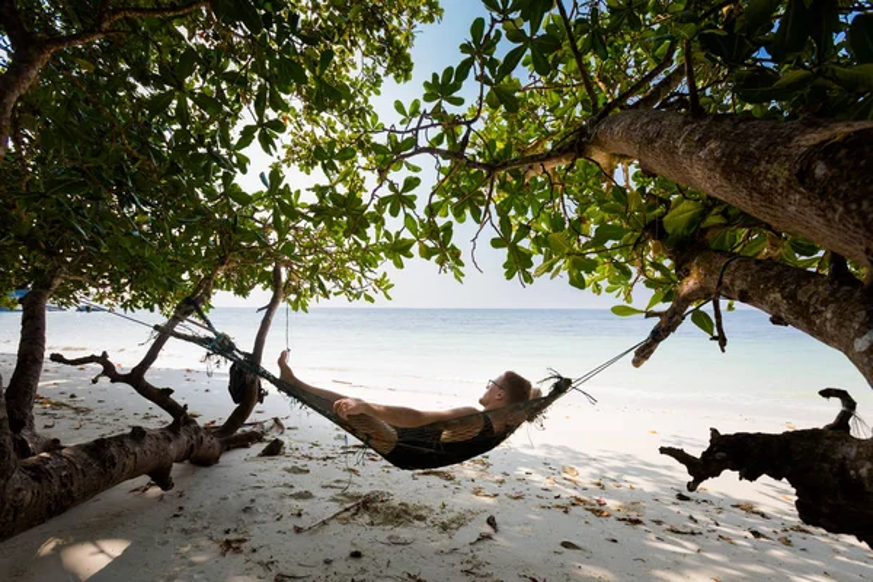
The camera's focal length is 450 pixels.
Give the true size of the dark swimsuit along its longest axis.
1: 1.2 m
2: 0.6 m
2
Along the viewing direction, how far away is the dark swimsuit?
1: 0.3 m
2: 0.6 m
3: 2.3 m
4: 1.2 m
3
